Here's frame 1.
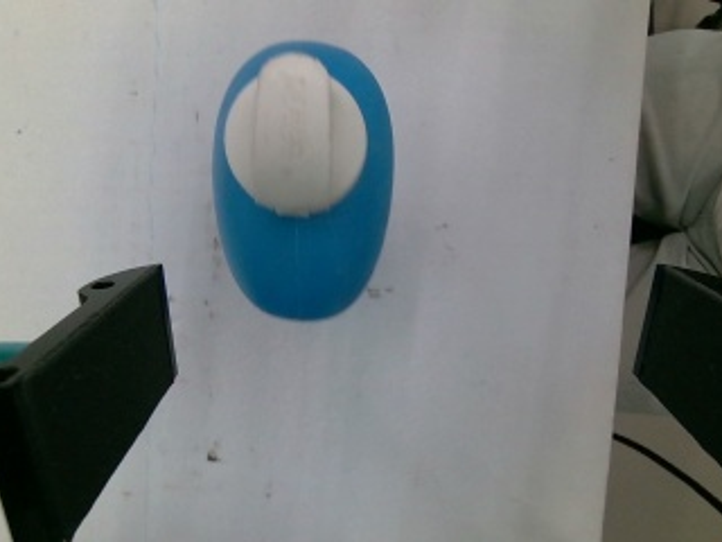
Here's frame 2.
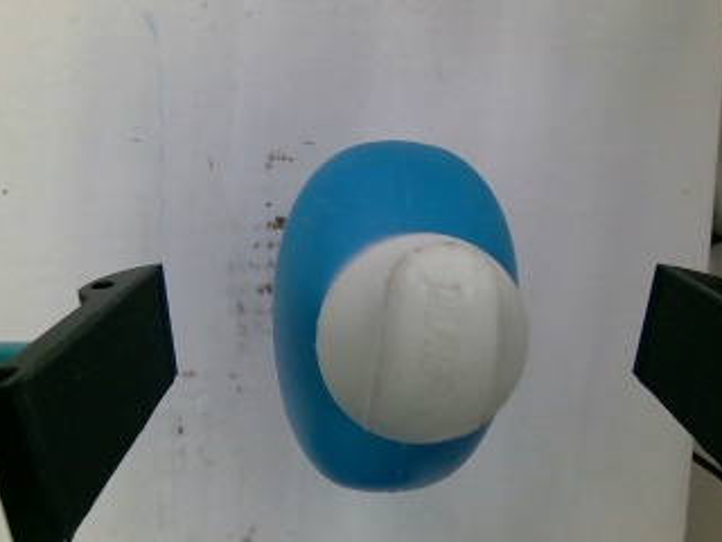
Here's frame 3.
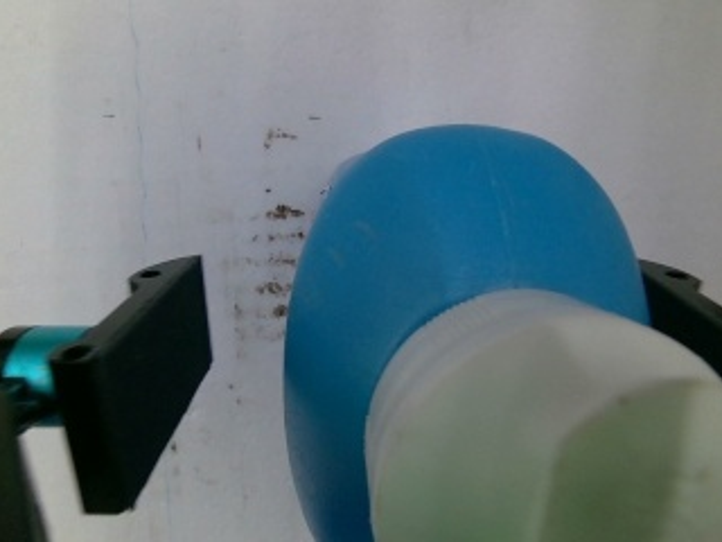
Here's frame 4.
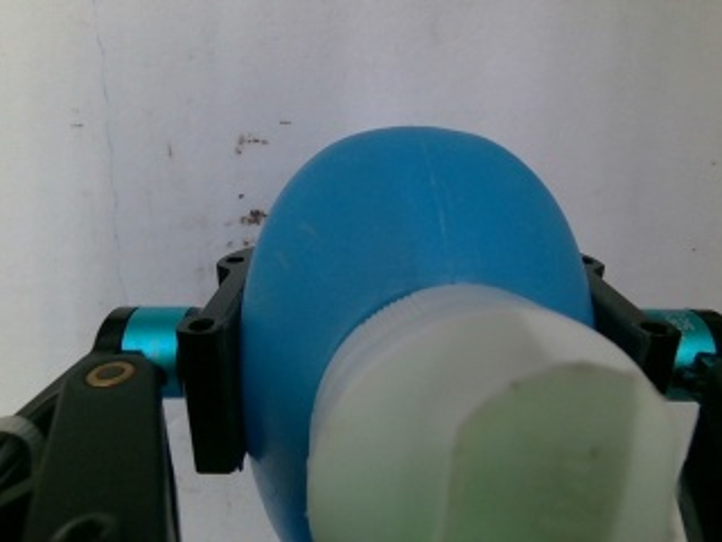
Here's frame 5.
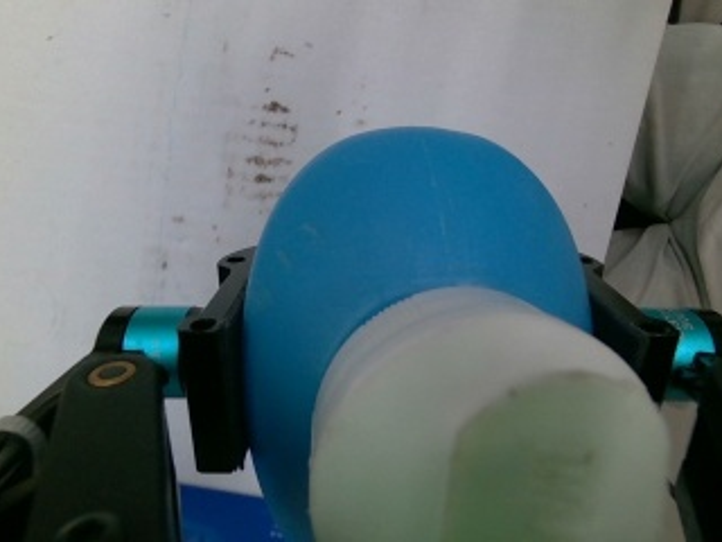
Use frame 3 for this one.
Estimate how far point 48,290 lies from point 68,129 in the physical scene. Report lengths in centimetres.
approximately 7.1 centimeters
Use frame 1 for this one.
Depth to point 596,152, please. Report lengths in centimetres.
approximately 30.6 centimeters
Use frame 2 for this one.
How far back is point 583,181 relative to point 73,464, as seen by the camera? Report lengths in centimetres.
approximately 19.9 centimeters
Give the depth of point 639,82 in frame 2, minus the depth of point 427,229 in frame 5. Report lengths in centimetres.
18.2 centimeters
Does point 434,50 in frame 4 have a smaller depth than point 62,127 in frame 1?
yes
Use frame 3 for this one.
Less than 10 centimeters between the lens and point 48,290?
no
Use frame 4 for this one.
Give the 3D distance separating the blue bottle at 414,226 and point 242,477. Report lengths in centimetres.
approximately 20.3 centimeters
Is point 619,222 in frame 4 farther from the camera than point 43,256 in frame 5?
no
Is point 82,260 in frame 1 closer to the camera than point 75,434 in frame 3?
no
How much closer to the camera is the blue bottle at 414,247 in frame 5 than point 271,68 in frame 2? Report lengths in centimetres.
17.2 centimeters
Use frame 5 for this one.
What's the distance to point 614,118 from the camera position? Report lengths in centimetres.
approximately 32.3 centimeters
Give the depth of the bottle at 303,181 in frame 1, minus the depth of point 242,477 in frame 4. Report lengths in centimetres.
-13.0 centimeters
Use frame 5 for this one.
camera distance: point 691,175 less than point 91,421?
no
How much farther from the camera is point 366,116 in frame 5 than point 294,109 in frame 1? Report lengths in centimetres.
21.1 centimeters
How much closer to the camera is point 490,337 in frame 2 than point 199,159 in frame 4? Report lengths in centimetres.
14.9 centimeters
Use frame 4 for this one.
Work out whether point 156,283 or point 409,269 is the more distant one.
point 156,283
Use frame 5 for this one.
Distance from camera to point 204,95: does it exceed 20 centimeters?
yes
